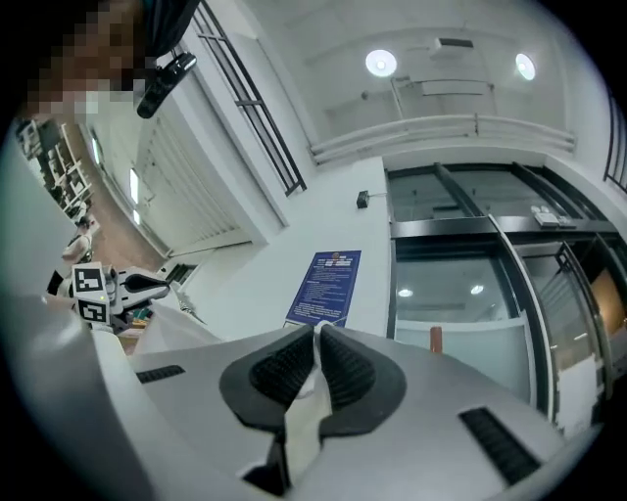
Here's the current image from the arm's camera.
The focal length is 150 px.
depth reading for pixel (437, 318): 2.4 feet
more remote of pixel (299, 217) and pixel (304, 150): pixel (304, 150)
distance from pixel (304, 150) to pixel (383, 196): 7.3 feet
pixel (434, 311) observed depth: 2.5 feet
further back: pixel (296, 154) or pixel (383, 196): pixel (296, 154)
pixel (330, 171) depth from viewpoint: 8.4 feet
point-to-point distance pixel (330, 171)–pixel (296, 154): 2.3 feet
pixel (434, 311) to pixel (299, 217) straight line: 4.7 feet
